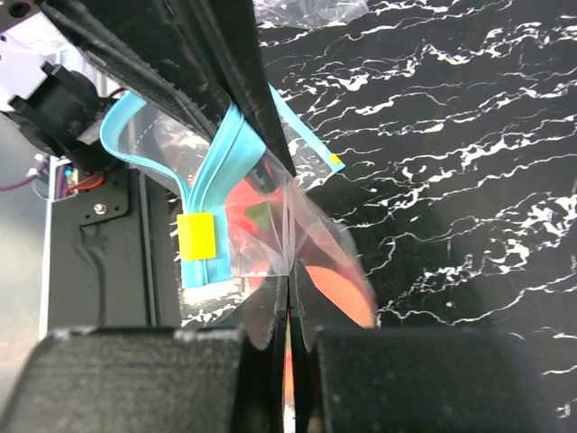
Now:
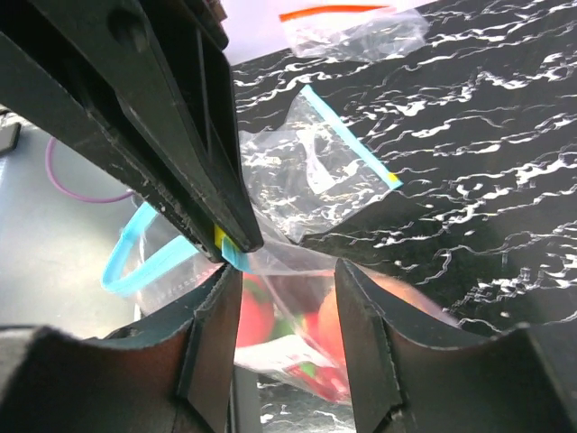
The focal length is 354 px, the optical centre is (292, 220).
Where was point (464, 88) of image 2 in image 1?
[409, 62]
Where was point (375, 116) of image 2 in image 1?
[316, 90]
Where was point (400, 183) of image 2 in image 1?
[343, 165]
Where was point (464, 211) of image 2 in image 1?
[410, 195]
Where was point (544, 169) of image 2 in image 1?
[488, 150]
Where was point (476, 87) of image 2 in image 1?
[421, 61]
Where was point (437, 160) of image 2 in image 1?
[382, 139]
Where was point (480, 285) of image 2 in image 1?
[425, 274]
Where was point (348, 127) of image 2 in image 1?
[287, 102]
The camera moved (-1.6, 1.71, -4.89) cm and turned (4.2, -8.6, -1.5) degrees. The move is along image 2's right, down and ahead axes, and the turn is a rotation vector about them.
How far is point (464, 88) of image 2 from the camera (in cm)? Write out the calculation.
Match in image 1: (409, 62)
Lens distortion: small
Without the rotation = (409, 62) rotated by (-4.2, 8.6, 1.5) degrees = (471, 87)
Shift in x = 471 − 464 = 7 px, too small to triangulate
Depth ≈ 53.9 cm
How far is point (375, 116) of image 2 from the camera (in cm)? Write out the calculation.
Match in image 1: (316, 90)
Lens distortion: small
Without the rotation = (316, 90) rotated by (-4.2, 8.6, 1.5) degrees = (372, 118)
Shift in x = 372 − 375 = -3 px, too small to triangulate
Depth ≈ 55.5 cm
